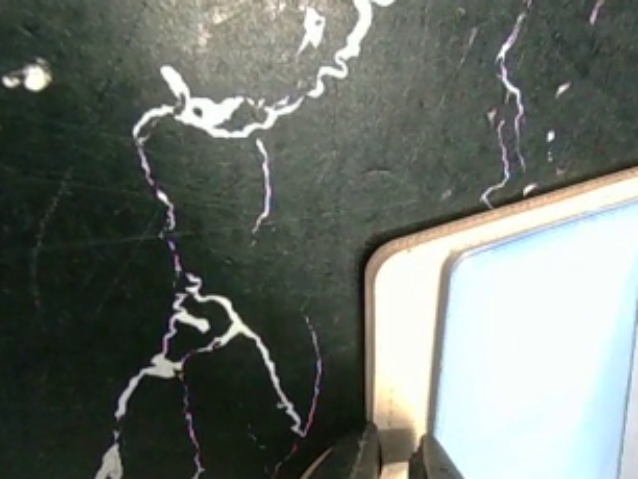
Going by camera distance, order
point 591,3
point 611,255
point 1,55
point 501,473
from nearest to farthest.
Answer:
point 1,55
point 591,3
point 611,255
point 501,473

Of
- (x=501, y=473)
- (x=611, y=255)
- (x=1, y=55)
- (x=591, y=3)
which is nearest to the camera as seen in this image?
(x=1, y=55)

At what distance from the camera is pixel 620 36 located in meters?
0.123

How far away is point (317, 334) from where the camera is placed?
12.8 centimetres

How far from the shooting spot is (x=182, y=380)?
0.121m

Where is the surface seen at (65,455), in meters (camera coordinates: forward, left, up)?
(0.119, 0.037, -0.031)

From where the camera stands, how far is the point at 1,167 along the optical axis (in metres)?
0.094

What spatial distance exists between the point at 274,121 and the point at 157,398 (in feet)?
0.147

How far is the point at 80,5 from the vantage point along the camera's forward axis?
8.9 cm

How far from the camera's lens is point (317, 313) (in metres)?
0.126

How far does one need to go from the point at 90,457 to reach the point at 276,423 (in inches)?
1.17

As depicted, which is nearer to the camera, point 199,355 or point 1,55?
point 1,55

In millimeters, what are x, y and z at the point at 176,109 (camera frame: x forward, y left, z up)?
(99, 16, 15)

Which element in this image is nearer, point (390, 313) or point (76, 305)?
point (76, 305)

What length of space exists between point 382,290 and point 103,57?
0.054 metres

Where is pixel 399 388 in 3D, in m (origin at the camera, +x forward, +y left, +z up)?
(0.140, -0.014, -0.026)

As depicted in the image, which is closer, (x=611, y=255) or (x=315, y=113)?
(x=315, y=113)

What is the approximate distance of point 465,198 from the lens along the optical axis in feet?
0.414

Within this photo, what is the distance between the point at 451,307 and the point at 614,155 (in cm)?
3.7

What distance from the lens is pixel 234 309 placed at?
11.9cm

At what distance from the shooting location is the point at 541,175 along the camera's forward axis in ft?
0.430

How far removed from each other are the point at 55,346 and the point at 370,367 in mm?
51

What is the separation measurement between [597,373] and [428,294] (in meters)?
0.054
